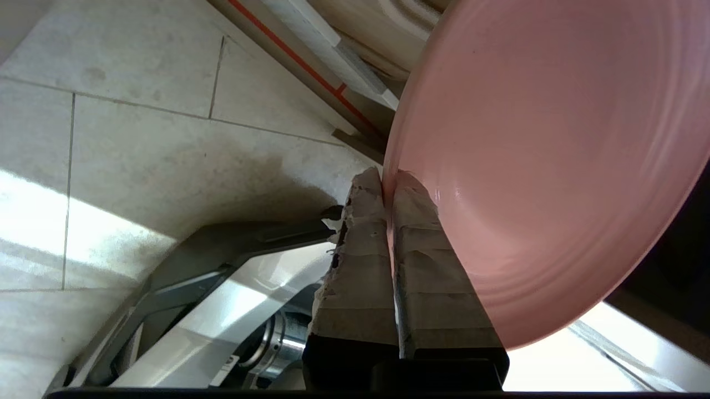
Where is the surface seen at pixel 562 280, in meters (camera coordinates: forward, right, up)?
(0.205, 0.120, -0.043)

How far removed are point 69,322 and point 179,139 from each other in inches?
14.66

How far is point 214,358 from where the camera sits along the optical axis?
0.481m

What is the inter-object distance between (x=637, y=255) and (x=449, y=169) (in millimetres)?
122

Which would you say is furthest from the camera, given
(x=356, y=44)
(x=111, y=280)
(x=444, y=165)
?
(x=111, y=280)

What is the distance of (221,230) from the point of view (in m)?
0.572

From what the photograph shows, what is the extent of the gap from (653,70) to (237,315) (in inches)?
18.83

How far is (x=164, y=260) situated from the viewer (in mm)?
621

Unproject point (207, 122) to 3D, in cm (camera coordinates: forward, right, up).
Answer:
(59.1, -24.5, 13.9)

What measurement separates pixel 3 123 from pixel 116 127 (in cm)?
12.7

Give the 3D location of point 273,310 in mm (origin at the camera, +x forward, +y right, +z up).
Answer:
(492, -112, -143)

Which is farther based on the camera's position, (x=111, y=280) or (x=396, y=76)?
(x=111, y=280)

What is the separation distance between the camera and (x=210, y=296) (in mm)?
465

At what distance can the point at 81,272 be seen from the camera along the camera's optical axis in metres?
0.589

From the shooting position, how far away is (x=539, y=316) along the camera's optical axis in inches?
7.74

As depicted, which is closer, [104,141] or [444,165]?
[444,165]

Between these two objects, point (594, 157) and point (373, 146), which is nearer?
point (594, 157)

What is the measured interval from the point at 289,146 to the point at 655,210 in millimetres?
570

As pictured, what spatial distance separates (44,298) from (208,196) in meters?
0.303

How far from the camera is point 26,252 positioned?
542mm

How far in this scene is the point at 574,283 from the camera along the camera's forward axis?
0.204 meters

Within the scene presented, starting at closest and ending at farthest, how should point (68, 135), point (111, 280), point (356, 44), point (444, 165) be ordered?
point (444, 165) → point (356, 44) → point (68, 135) → point (111, 280)

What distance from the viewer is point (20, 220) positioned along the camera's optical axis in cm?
52.2
